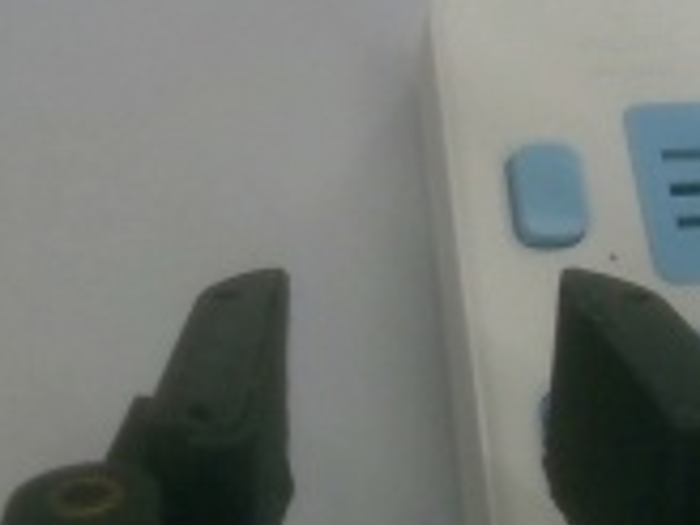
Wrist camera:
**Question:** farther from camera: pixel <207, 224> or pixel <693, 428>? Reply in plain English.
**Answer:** Given pixel <207, 224> and pixel <693, 428>, the farther one from the lens is pixel <207, 224>.

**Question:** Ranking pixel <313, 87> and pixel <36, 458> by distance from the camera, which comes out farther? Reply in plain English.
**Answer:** Out of pixel <313, 87> and pixel <36, 458>, the one further from the camera is pixel <313, 87>.

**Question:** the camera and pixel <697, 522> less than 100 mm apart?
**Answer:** Yes

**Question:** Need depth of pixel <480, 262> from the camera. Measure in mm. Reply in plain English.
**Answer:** The depth of pixel <480, 262> is 154 mm.

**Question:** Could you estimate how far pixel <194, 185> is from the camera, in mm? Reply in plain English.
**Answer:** From the lens, pixel <194, 185> is about 189 mm away.

